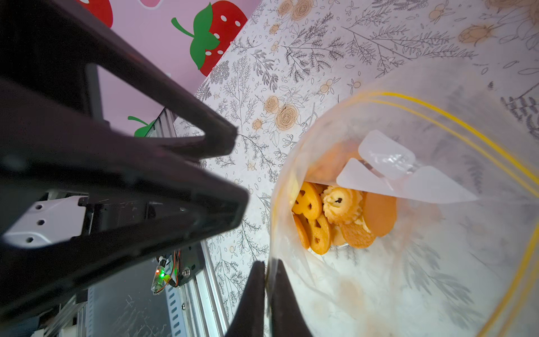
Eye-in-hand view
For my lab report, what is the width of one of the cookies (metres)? 0.03m
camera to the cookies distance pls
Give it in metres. 0.18m
